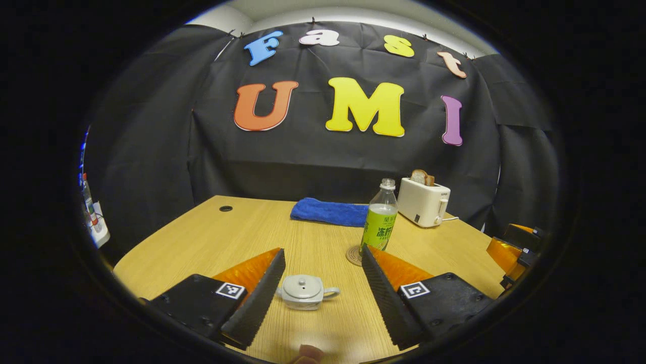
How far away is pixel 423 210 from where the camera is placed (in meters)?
0.454

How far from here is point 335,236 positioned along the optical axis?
16.54 inches

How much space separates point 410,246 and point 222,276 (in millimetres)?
434

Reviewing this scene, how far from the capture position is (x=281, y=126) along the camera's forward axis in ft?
2.024

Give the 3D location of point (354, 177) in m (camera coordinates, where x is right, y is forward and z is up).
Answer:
(0.128, 0.636, 0.033)

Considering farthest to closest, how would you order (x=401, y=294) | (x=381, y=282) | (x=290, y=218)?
(x=290, y=218) > (x=381, y=282) > (x=401, y=294)

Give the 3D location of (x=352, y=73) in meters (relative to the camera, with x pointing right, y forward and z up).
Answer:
(0.136, 0.559, 0.574)

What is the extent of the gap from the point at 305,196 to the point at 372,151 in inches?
13.77

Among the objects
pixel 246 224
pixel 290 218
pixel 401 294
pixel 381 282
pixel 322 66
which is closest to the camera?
pixel 401 294

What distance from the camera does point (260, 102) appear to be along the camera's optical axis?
612 mm

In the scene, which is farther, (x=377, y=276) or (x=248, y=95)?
(x=248, y=95)

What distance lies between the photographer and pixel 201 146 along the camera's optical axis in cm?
61.7

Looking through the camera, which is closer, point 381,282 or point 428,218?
point 381,282

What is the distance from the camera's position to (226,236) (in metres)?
0.352

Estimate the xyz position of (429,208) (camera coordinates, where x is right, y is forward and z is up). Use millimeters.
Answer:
(347, 437, -87)

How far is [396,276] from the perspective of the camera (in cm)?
8.6

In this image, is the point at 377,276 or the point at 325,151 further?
the point at 325,151

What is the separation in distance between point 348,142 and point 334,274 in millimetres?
523

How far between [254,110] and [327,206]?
1.877 feet

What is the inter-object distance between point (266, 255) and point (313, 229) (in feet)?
1.108

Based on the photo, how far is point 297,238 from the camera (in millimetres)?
398

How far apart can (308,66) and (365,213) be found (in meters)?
0.783

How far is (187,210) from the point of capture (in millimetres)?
605
